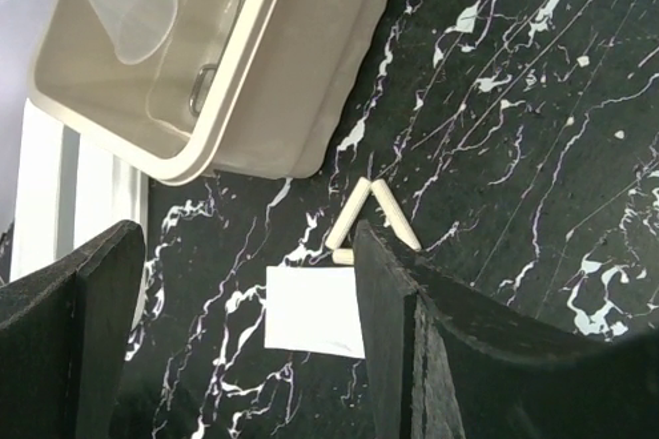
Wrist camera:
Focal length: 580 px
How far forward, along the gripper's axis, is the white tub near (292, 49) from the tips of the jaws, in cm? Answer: 19.0 centimetres or so.
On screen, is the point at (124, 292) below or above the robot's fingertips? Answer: In the photo, the point at (124, 292) is below the robot's fingertips.
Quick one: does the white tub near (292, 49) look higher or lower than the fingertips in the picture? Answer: In the picture, the white tub near (292, 49) appears higher than the fingertips.
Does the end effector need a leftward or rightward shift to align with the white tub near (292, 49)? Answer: Easy: right.
